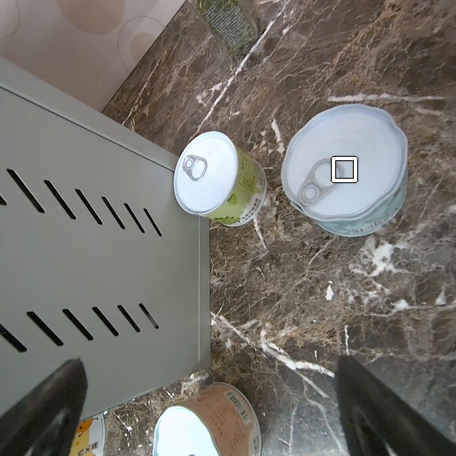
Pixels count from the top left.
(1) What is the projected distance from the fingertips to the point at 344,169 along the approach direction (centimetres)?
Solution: approximately 10.0 centimeters
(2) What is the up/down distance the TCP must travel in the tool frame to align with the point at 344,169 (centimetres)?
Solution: up by 4.3 centimeters
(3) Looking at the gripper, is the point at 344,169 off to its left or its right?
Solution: right
